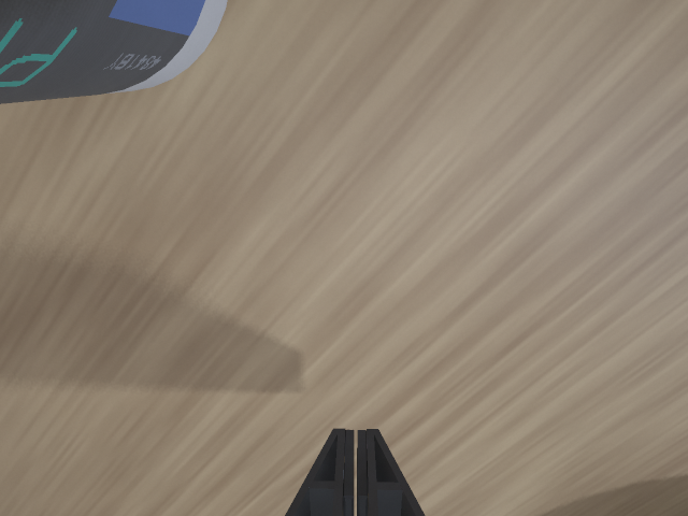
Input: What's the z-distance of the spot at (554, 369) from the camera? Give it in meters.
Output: About 0.136 meters
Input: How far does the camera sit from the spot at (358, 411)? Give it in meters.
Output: About 0.143 meters
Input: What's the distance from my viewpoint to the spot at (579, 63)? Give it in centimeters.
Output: About 9.9 centimeters
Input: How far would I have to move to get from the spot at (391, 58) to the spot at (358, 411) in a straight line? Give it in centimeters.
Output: About 10.9 centimeters
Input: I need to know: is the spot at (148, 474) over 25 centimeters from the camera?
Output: No
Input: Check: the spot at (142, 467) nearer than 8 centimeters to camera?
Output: No
